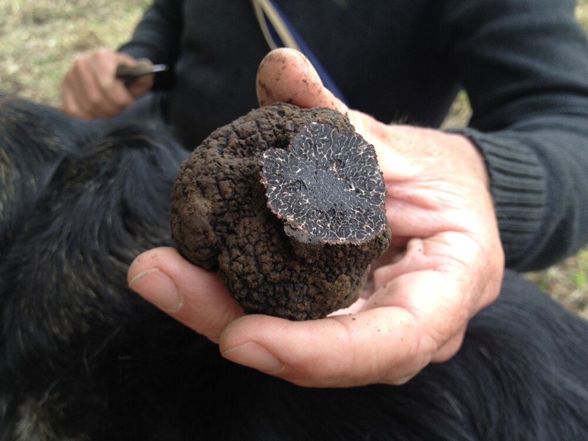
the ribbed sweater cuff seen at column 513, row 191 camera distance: 12 inches
